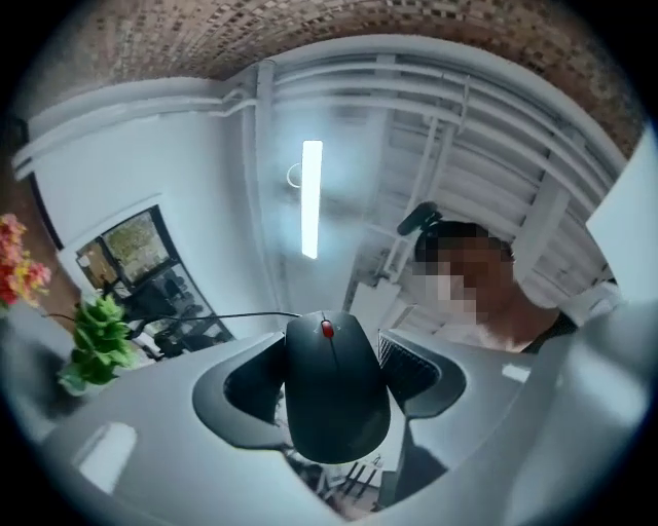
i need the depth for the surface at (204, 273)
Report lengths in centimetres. It's 219.7cm away.
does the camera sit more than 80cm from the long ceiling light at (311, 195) Yes.
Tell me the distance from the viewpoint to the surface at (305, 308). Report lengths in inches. Estimated at 150.3in.
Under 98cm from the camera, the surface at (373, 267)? No.
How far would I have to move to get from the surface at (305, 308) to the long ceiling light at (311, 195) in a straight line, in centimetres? approx 306.8cm
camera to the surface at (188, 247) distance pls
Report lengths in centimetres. The depth is 179.5cm.
